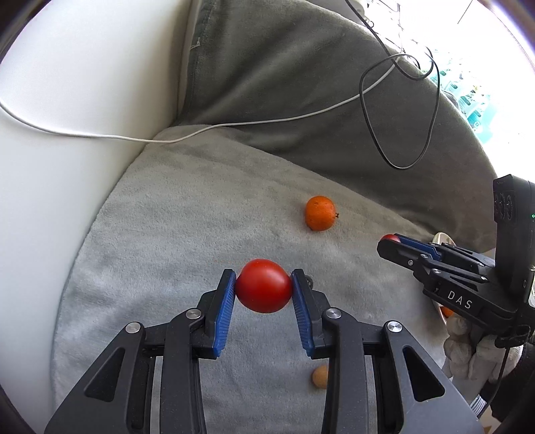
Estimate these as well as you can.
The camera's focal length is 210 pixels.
> How wide must the gripper open to fit around the red cherry tomato at pixel 262,283? Reply in plain English.
About 30 millimetres across.
> Work out how far the red cherry tomato at pixel 262,283 is from the camera's viewpoint. Reply in plain English.
Approximately 101 millimetres.
